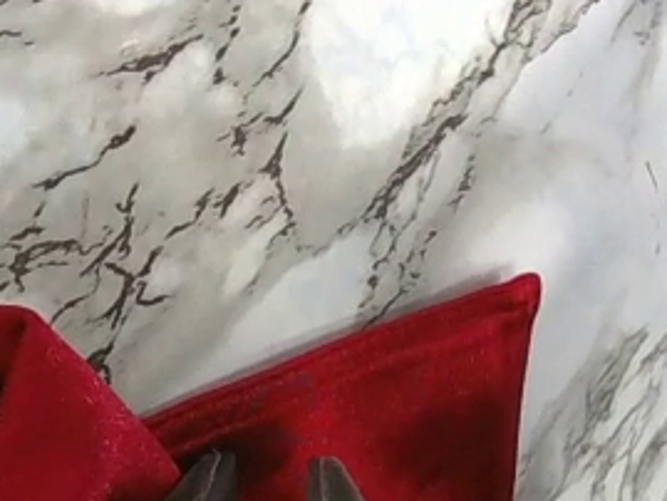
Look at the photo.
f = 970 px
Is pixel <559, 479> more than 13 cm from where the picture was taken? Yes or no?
Yes.
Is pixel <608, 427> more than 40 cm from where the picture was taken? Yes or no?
No.
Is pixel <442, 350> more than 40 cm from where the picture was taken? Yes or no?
No.
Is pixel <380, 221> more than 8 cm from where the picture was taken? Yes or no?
Yes.
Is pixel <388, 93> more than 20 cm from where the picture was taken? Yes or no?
No.
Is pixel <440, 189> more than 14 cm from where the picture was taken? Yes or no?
Yes.
